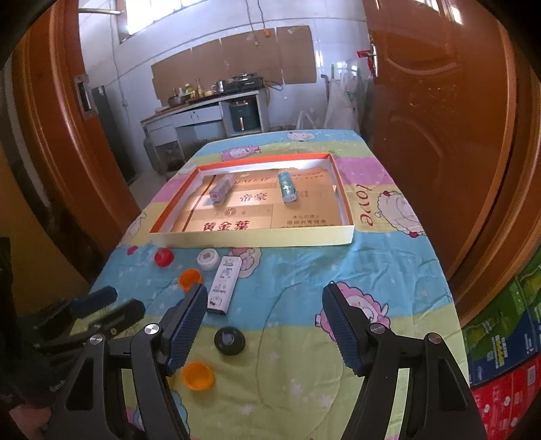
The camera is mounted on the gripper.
- Which direction should the white cap near (x=207, y=259) be pushed, away from the camera or toward the camera, so it ends up the same distance from the lens as the black cap near (x=230, y=340)?
- Toward the camera
- If each half of the frame held a separate inventory, which half's inventory, right or left, would contain the red cap near (x=163, y=257)?
- Left
- To centre the red cap near (x=163, y=257) by trimming the frame, which side should I trim, left or right?
- Right
